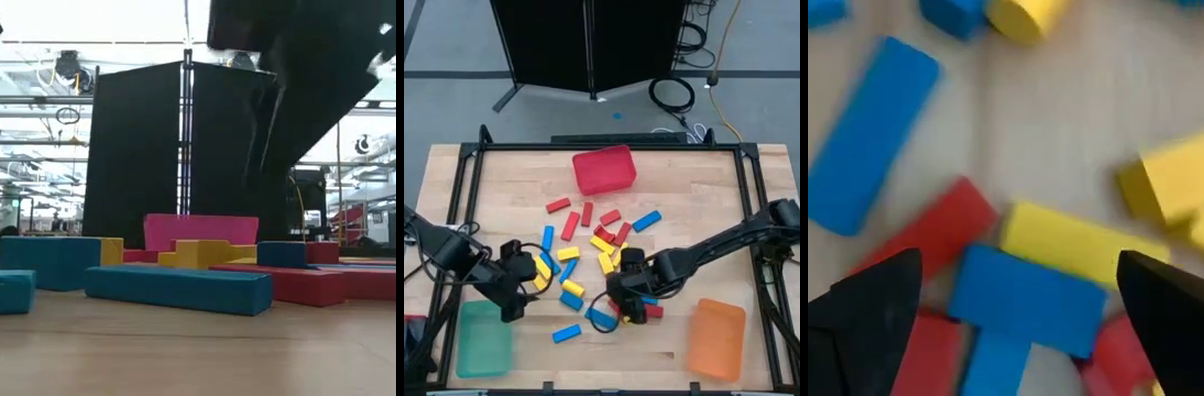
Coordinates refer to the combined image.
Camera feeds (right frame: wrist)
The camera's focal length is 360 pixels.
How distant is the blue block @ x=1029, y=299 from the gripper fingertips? 42 mm
